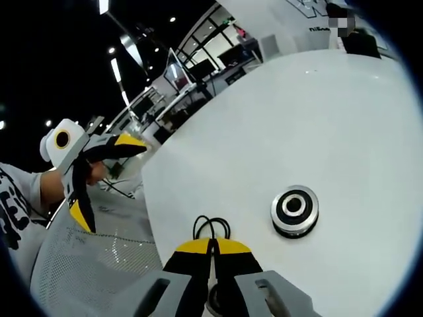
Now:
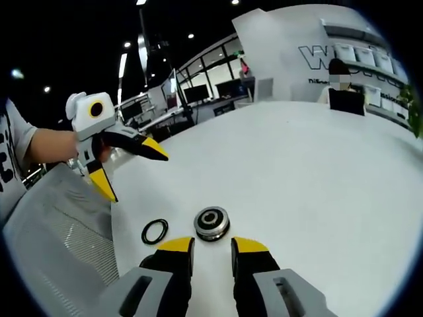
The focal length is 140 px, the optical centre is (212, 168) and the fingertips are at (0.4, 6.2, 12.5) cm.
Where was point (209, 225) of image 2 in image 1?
[296, 218]
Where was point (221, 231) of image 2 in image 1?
[310, 224]
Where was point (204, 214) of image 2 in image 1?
[284, 201]
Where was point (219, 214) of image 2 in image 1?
[306, 201]
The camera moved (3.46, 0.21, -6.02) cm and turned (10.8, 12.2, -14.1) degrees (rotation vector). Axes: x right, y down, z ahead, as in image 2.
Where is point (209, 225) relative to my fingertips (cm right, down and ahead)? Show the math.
In image 1: (296, 218)
Lens distortion: too large to triangulate
Depth: about 14.9 cm
Right of the camera: about -0.4 cm
Down from the camera: about 6.5 cm
From the fingertips = (right, down, depth) - fingertips = (-0.4, 6.5, 14.9) - (0.4, 6.2, 12.5) = (-0.8, 0.3, 2.4) cm
Between the fingers? no
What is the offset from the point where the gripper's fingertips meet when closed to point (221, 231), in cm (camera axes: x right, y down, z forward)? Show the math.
In image 1: (310, 224)
Lens distortion: too large to triangulate
Depth: about 14.4 cm
Right of the camera: about 0.9 cm
Down from the camera: about 7.0 cm
From the fingertips = (right, down, depth) - fingertips = (0.9, 7.0, 14.4) - (0.4, 6.2, 12.5) = (0.5, 0.8, 1.9) cm
Between the fingers? no
